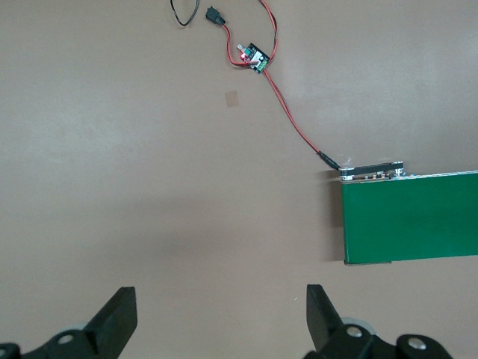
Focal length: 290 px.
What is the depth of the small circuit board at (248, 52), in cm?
54.7
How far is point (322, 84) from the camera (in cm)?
55.3
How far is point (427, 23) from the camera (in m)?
0.52
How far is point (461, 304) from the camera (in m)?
0.59
